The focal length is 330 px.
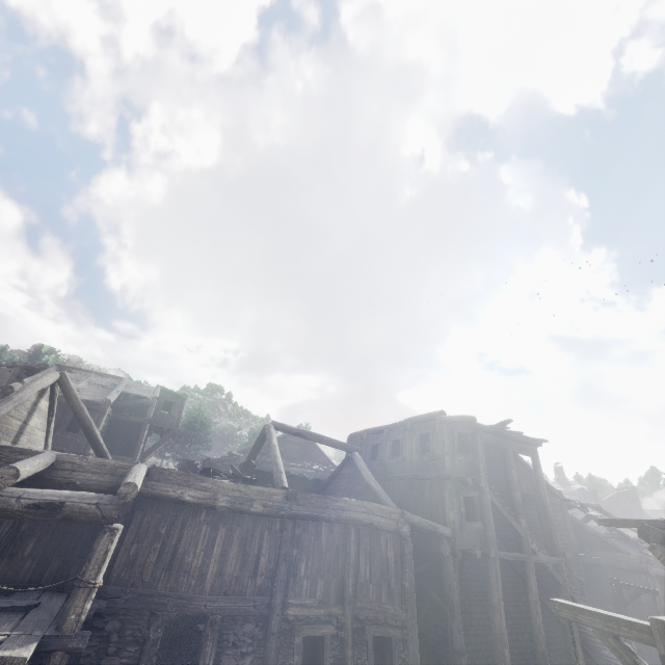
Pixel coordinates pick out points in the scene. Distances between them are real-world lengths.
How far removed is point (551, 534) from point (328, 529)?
41.6ft

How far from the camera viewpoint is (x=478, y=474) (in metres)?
15.9

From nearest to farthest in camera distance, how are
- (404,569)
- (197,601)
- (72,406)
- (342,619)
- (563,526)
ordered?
(197,601), (342,619), (404,569), (72,406), (563,526)

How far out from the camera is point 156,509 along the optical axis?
9516 mm

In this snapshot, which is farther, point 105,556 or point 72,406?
point 72,406

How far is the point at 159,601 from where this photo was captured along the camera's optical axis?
28.5ft

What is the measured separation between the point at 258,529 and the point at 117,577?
371cm

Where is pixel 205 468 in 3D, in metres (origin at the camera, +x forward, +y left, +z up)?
(12.25, 4.69, -5.00)

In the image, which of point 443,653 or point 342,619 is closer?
point 342,619

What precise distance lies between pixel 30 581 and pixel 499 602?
1575 cm

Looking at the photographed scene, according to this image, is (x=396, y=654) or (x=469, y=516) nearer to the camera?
(x=396, y=654)

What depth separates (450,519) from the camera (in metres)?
14.1

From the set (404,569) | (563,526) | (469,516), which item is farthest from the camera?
(563,526)

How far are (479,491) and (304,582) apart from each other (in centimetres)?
933

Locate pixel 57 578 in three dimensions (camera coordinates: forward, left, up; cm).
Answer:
(809, 668, -598)

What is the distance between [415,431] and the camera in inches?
696

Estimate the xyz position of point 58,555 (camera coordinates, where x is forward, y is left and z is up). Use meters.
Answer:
(8.24, 6.79, -5.52)

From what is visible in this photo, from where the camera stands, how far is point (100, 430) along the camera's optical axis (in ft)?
69.7

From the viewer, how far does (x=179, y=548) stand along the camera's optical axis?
9.37 m

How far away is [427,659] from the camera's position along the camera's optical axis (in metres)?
14.4

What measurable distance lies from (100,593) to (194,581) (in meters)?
2.21

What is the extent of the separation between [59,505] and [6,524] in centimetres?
249

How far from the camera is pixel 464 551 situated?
14.0m
